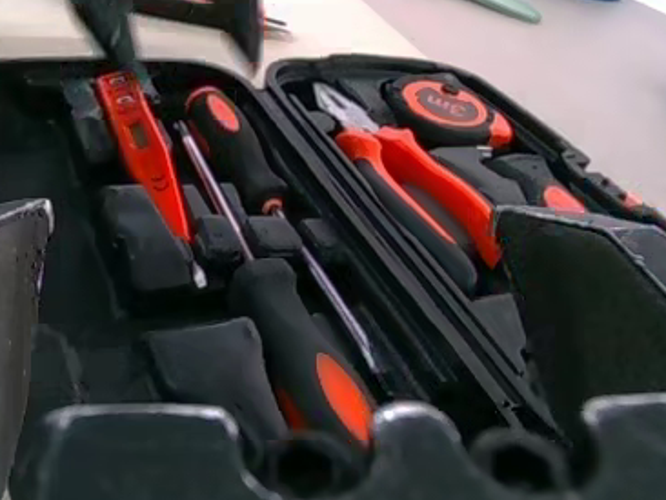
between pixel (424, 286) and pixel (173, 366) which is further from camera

Pixel (424, 286).

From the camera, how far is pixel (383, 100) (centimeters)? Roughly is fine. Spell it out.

Thirty-nine centimetres.

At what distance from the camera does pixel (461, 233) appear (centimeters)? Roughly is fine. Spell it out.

Thirty-one centimetres.

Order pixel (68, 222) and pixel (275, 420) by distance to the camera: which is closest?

Pixel (275, 420).

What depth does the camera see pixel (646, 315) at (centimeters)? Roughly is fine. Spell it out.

Seven centimetres.

